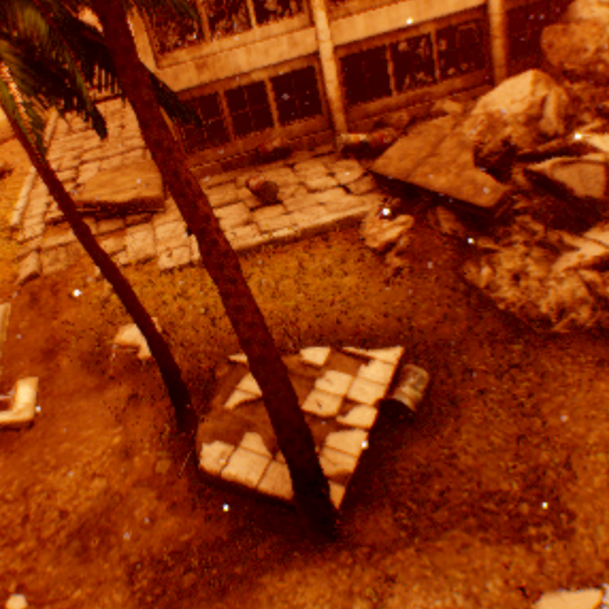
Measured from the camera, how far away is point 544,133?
54.4 feet

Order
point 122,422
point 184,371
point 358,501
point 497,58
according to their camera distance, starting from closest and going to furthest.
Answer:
point 358,501 < point 122,422 < point 184,371 < point 497,58

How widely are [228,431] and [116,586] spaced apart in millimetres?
2654

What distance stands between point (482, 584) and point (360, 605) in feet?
4.57

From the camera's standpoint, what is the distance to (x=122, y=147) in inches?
965

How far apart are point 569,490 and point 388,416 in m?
2.81

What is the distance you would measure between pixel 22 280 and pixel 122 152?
27.4ft

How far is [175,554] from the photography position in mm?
9498

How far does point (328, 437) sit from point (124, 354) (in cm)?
545

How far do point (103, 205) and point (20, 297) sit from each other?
3596 mm

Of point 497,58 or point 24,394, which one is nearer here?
point 24,394

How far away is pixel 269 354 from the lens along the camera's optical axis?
8.31 metres

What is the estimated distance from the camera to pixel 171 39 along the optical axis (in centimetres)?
2317

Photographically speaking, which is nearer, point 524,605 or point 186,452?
point 524,605

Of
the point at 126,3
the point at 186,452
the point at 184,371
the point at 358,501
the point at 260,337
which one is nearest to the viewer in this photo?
the point at 260,337

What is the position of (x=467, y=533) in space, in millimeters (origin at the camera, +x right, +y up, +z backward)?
(1915, -2755, -9253)

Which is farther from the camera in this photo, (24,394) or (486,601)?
(24,394)

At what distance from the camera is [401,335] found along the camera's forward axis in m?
13.1

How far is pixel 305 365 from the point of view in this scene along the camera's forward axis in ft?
39.5

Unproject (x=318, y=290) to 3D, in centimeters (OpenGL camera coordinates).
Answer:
(18, 35, -1387)

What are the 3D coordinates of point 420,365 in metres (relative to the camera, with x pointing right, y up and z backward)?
(1.94, -0.99, -12.74)

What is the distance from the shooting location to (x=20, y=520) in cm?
1086

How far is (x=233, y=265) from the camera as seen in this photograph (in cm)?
791
